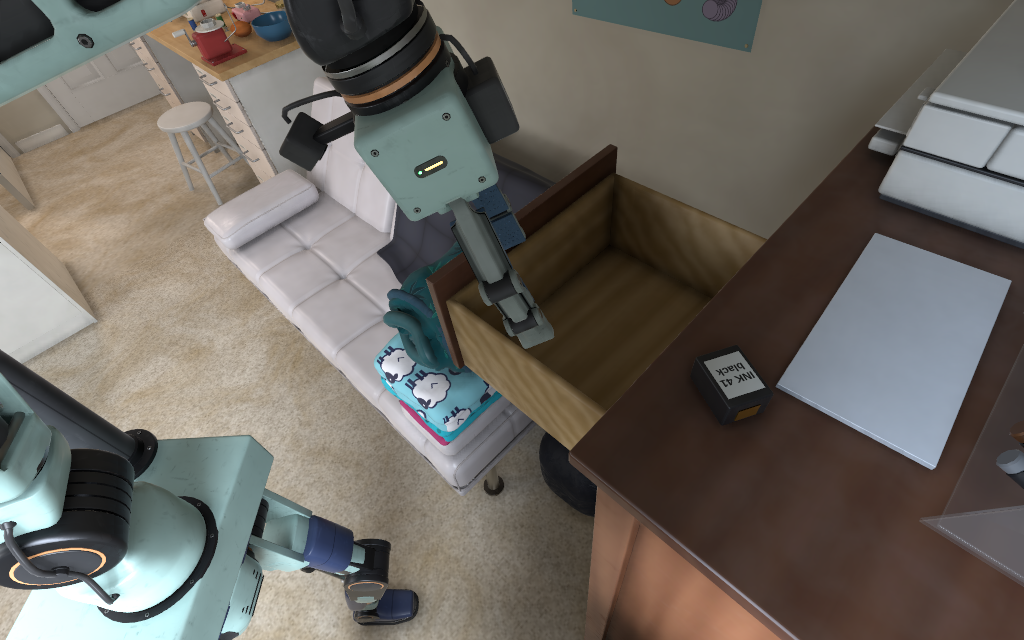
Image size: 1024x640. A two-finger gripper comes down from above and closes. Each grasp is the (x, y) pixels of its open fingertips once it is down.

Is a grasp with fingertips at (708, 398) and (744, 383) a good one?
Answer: No

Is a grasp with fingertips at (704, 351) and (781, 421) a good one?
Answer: Yes

